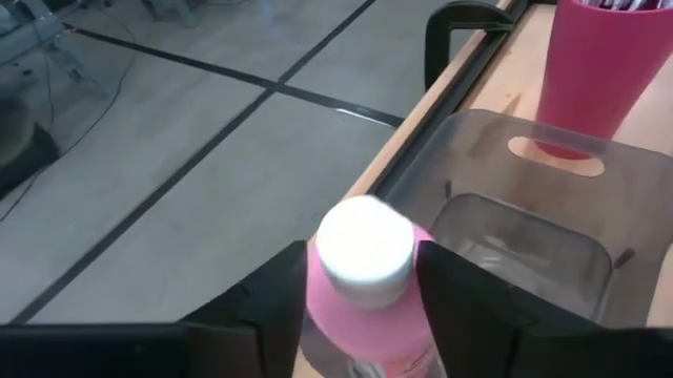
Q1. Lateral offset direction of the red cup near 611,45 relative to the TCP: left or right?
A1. right

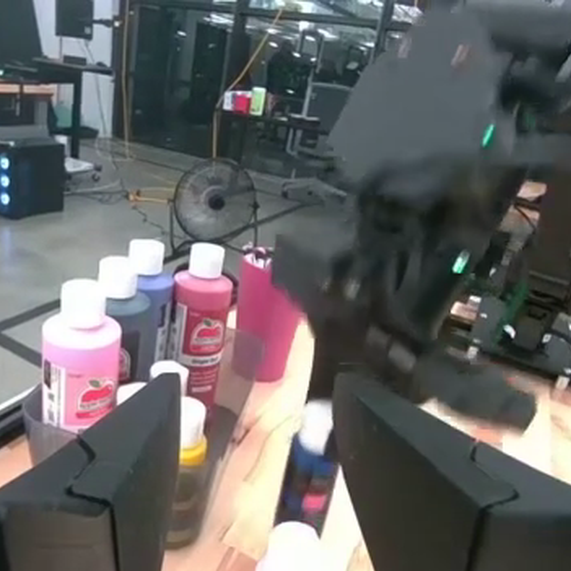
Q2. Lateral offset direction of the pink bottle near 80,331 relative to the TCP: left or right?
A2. left

